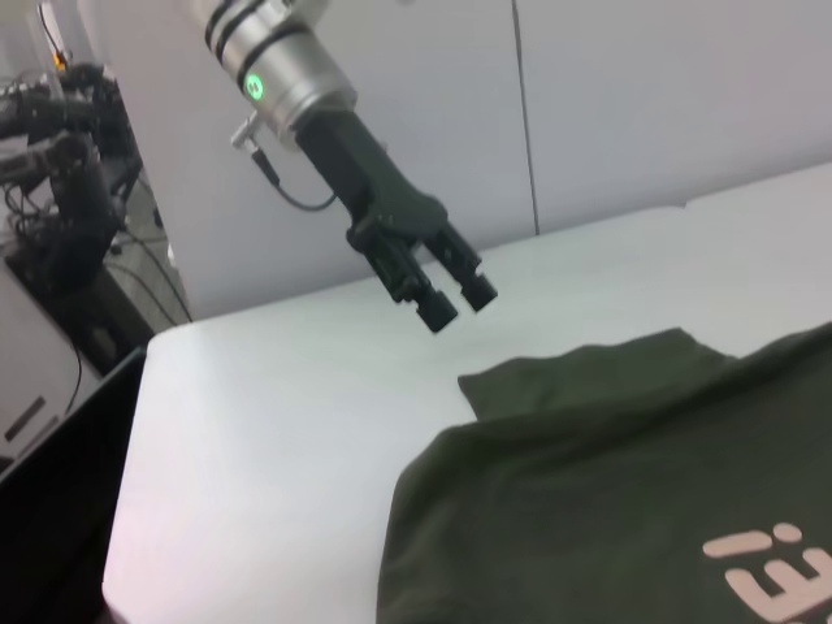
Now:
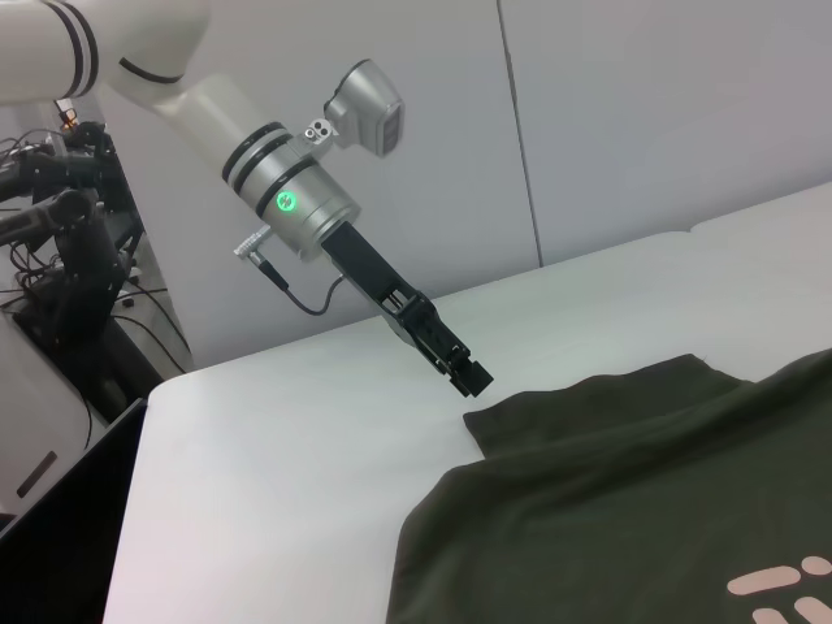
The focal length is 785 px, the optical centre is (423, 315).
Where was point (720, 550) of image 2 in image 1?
[698, 514]
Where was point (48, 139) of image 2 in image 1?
[44, 79]
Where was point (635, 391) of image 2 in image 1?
[624, 362]
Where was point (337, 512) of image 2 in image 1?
[334, 465]
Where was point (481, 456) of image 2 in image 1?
[474, 418]
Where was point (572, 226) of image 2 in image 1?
[570, 197]
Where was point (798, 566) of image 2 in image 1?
[770, 532]
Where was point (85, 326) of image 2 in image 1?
[77, 272]
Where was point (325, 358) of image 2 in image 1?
[323, 316]
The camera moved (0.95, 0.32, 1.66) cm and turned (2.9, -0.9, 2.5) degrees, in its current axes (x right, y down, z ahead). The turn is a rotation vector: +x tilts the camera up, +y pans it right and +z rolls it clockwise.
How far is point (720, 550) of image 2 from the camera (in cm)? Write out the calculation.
Match in image 1: (698, 514)
Lens distortion: small
Corrected for the turn = (698, 514) rotated by (-2.9, 0.9, -2.5) degrees = (725, 545)
Shift in x = 725 - 720 = 5 px, too small to triangulate
Depth ≈ 41.4 cm
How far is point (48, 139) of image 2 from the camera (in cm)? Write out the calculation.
Match in image 1: (44, 79)
Lens distortion: small
Corrected for the turn = (44, 79) rotated by (-2.9, 0.9, -2.5) degrees = (55, 139)
Shift in x = 55 - 48 = 7 px, too small to triangulate
Depth ≈ 159.7 cm
